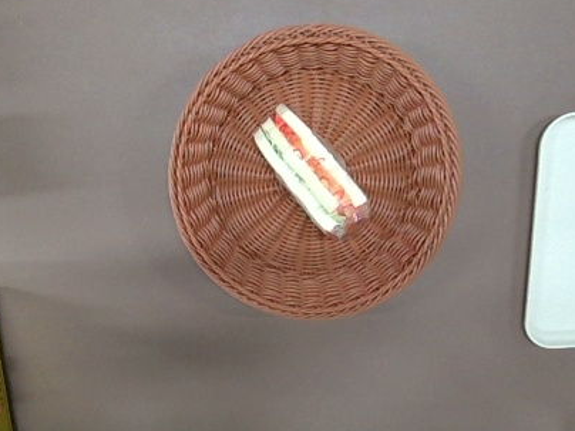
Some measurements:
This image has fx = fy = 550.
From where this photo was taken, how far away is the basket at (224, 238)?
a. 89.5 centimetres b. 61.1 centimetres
b
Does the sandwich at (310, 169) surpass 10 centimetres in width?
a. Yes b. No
b
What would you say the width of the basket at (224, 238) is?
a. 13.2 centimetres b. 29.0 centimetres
b
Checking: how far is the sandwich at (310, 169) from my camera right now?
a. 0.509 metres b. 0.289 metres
a
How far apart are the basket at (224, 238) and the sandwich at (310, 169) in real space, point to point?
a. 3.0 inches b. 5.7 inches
b
